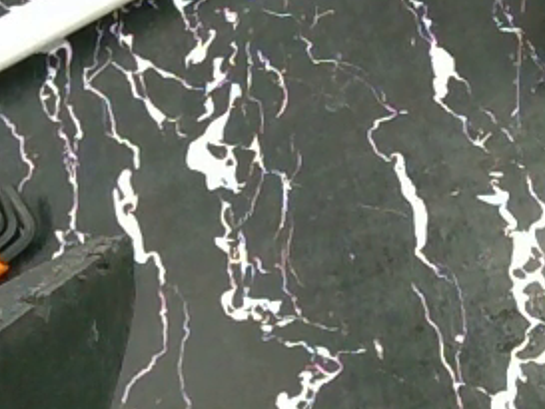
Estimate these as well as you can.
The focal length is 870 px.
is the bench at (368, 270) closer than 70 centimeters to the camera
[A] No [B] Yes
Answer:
B
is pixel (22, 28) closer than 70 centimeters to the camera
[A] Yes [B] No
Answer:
A
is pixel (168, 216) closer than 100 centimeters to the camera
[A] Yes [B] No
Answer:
A
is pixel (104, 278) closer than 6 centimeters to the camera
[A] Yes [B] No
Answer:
B
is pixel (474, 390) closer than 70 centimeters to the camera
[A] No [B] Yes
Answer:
B
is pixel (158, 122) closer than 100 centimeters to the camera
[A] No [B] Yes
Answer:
B
